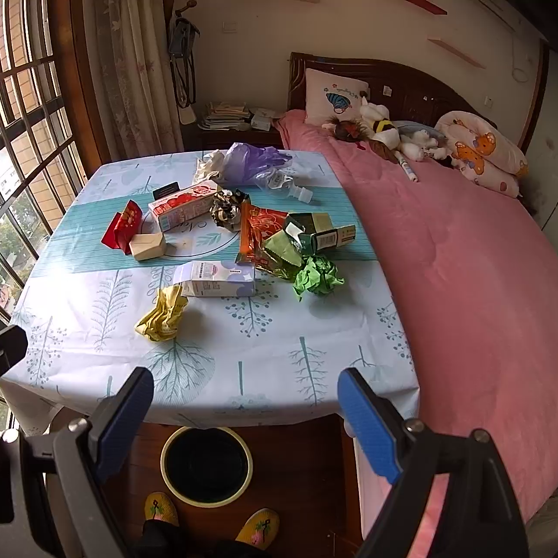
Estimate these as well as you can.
With the pale purple box at (x=217, y=279) as the destination, does the round bin at (x=207, y=466) travel closer to the camera or farther from the camera?
closer

To get the red wrapper at (x=121, y=225) to the horizontal middle of the wrist-camera image, which way does it need to be moved sideways?
right

Someone wants to drag the green paper ball to the round bin at (x=207, y=466). Do they drag it right or left in the picture?
left

the spot where the cream box at (x=148, y=246) is: what camera-relative move (left/right, up/down, forward/back) gets the round bin at (x=207, y=466) there? [millimetres]
32 millimetres to the left, then 615 millimetres up, then 315 millimetres back

Imagine sliding the purple bag at (x=251, y=162) to where the round bin at (x=207, y=466) is: how far left/right, up/down and forward/back does it go, by the camera's axes? [millimetres]
134 millimetres to the left, then 800 millimetres down, then 238 millimetres forward

In terms of the image's left and right, which way does the green paper ball go to reach the yellow crumpled wrapper at (x=162, y=318)?
left

To get the purple bag at (x=251, y=162) onto the green paper ball, is the required image direction down or up?
down

